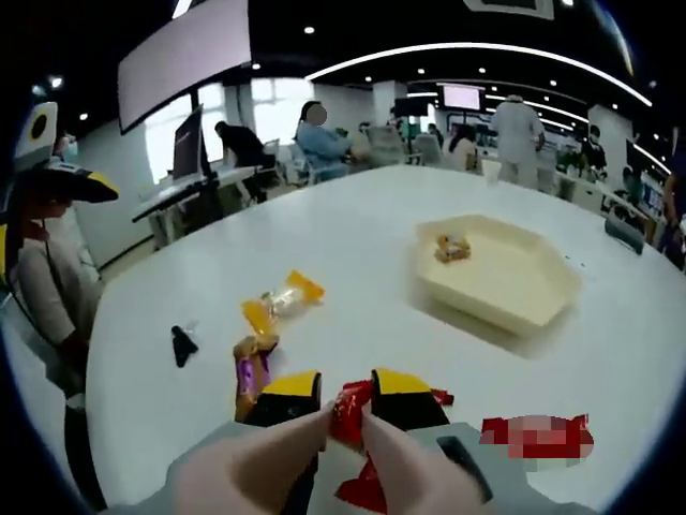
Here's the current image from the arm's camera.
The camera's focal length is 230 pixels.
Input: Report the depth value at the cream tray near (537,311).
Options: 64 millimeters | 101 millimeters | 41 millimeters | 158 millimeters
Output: 158 millimeters
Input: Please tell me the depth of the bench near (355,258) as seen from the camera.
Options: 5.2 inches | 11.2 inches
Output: 11.2 inches
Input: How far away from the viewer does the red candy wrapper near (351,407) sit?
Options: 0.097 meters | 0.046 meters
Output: 0.097 meters
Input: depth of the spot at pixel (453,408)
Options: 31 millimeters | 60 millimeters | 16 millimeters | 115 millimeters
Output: 115 millimeters
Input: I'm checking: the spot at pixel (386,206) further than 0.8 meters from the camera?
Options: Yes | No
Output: No
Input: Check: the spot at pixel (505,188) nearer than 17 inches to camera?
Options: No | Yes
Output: No
